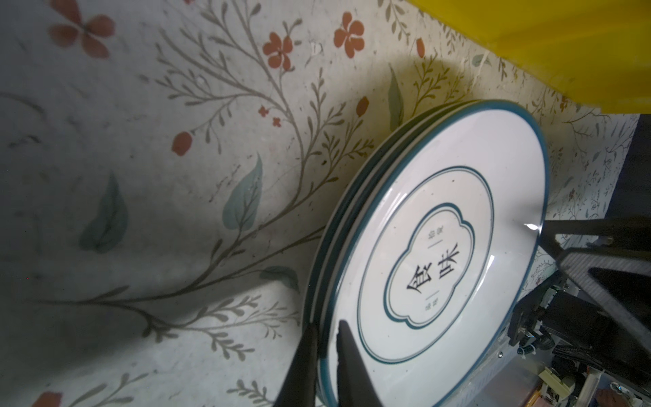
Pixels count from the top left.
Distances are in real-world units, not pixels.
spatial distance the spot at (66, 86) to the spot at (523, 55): 23.5 cm
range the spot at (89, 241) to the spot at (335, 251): 8.5 cm
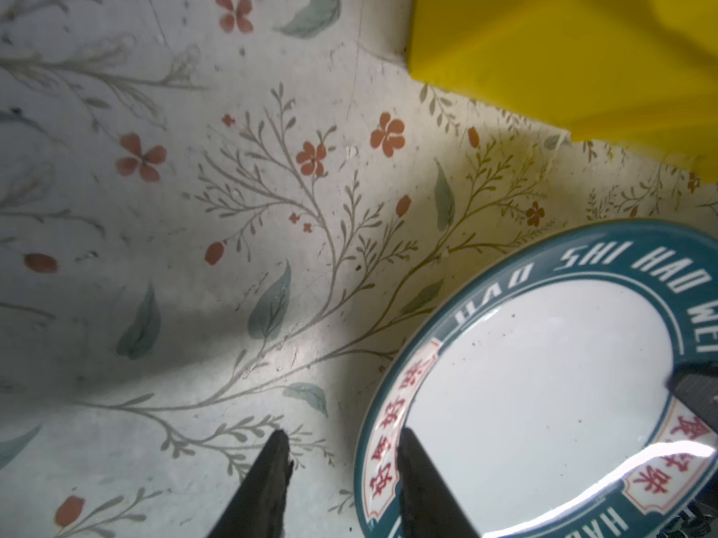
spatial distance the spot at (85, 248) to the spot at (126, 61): 5.6 cm
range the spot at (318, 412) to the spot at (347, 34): 14.9 cm
